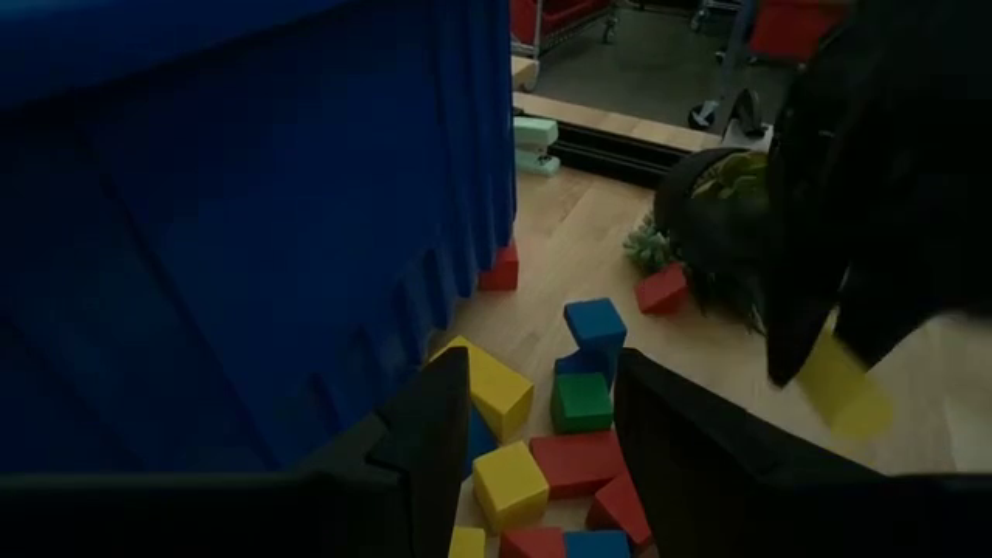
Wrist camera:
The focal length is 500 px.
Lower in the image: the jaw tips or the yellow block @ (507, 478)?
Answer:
The yellow block @ (507, 478).
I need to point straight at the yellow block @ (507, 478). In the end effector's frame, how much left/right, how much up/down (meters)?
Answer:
Left by 0.007 m, down by 0.122 m.
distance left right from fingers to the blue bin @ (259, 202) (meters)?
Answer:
Left by 0.087 m.
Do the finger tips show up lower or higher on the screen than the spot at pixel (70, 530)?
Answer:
Higher.
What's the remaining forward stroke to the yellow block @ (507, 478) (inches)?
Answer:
4.2 in.
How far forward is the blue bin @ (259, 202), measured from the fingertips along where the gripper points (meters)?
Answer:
0.062 m.
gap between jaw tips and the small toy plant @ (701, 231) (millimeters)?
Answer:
138 mm.
